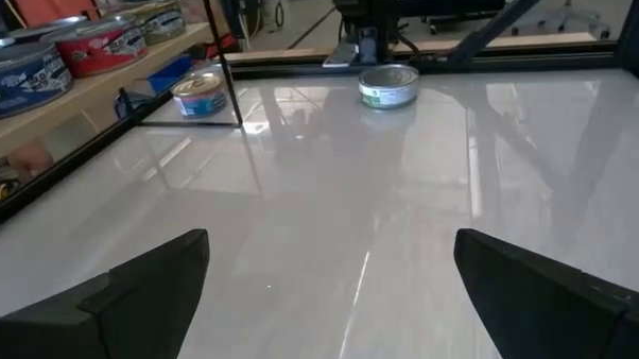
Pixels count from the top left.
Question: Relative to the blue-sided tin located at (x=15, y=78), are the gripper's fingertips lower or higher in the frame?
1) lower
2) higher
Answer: 1)

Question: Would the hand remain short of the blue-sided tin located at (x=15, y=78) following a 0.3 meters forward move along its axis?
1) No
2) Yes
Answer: 1)

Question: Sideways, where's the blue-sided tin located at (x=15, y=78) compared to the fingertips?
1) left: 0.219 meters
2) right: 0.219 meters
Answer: 1)

